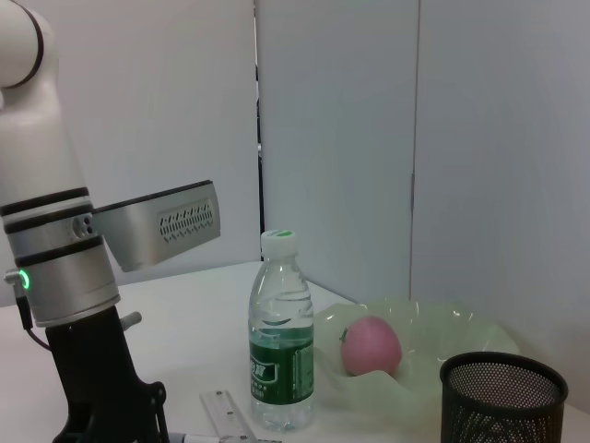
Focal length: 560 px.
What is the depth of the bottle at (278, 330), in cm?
50.7
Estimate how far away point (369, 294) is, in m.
0.801
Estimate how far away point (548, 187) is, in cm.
53.5
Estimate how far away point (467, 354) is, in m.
0.427
